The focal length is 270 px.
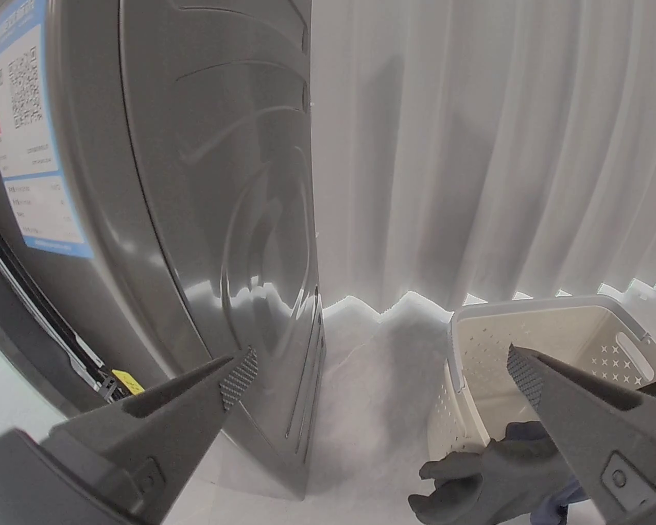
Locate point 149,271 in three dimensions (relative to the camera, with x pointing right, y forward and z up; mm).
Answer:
(-84, 118, -7)

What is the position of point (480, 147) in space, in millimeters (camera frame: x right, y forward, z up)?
(349, 517, 263)

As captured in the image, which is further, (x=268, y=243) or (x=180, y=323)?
(x=268, y=243)

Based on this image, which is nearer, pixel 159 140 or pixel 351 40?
pixel 159 140

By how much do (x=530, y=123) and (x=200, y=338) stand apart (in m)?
0.765

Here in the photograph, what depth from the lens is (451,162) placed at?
59.7 centimetres

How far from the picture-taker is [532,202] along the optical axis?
56.7 cm

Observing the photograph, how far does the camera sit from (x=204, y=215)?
160 millimetres

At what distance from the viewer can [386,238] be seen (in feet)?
2.219

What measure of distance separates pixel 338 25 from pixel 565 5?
1.779 feet

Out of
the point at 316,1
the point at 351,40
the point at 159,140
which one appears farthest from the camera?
the point at 351,40

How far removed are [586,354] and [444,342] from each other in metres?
0.401

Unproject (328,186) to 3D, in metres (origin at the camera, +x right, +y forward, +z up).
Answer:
(-0.002, 0.645, 0.185)

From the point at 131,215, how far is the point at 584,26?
0.815m

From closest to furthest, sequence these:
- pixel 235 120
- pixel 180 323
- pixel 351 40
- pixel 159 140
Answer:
pixel 159 140, pixel 180 323, pixel 235 120, pixel 351 40

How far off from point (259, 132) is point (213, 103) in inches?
3.10

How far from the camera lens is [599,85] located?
37.1cm

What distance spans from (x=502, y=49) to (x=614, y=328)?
0.626 meters

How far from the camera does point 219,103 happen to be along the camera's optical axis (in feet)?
0.496

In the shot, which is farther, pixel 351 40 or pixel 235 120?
pixel 351 40

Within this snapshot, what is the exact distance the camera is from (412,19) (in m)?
0.363

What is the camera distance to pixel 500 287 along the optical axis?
2.449ft

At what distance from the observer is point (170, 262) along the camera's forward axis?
5.23 inches
